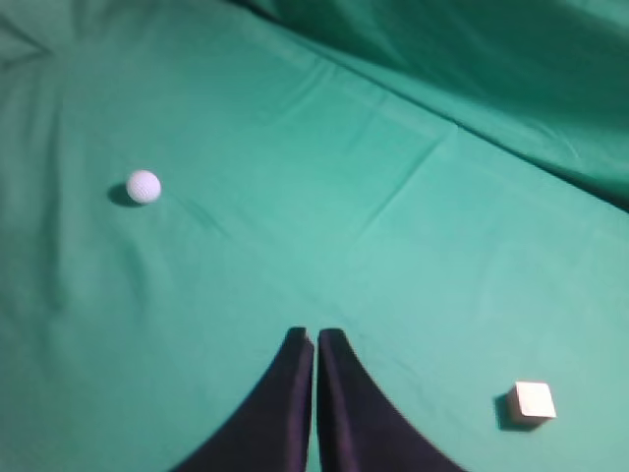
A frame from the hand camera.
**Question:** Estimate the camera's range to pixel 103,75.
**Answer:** 778 mm

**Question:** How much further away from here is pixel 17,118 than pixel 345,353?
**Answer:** 616 mm

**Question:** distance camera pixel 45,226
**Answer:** 600 mm

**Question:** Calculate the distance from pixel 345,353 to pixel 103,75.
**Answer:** 804 mm

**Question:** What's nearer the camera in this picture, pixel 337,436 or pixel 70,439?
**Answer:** Pixel 337,436

